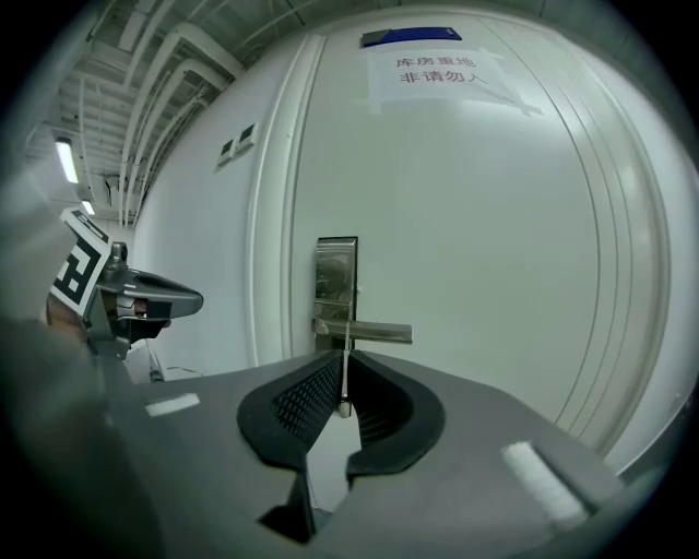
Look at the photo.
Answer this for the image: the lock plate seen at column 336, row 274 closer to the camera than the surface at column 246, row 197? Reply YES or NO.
YES
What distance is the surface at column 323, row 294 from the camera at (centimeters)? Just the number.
25.4
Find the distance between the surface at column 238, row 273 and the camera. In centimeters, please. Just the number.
34.4
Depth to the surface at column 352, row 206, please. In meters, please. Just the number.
0.242
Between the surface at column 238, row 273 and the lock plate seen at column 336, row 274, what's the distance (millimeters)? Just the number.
262
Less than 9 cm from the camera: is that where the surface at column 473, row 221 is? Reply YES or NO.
NO
